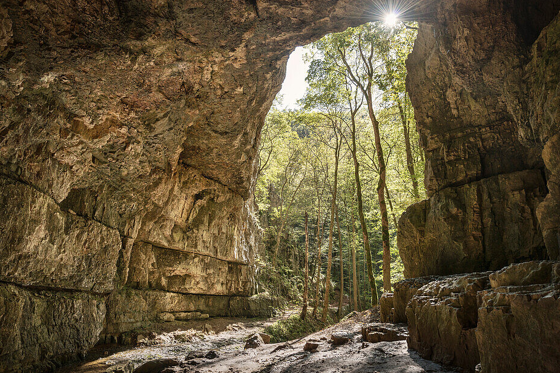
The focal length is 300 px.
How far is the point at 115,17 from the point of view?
6.96 meters

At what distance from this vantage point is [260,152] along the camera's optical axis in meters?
25.8

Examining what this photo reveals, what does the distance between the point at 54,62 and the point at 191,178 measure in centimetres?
798

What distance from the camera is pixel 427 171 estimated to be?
34.5ft

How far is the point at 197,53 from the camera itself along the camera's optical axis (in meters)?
8.47

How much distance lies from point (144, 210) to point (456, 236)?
36.8 feet

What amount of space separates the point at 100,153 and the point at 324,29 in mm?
7713

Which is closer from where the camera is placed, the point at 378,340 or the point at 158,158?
the point at 378,340

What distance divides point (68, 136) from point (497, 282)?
9977 mm

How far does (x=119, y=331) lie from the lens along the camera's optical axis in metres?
11.4

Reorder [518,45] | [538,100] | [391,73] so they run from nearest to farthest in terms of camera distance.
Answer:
[538,100] < [518,45] < [391,73]

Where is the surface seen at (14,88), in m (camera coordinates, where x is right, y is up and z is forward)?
(-5.67, 2.10, 6.63)

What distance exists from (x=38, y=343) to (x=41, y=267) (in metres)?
1.79

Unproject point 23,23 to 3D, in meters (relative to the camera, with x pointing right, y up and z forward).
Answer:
(-5.14, 3.27, 6.19)

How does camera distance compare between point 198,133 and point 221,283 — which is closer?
point 198,133

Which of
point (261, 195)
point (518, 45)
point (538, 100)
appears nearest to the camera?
point (538, 100)

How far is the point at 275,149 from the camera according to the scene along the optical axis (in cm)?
2474

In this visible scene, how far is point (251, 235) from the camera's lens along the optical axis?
20.3 metres

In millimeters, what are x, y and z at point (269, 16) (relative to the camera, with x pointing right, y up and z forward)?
(-276, 4458, 7871)

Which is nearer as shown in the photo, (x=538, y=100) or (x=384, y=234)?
(x=538, y=100)

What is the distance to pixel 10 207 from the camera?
6.75 meters

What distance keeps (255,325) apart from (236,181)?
8.20 meters

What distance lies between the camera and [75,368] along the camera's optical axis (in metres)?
8.43
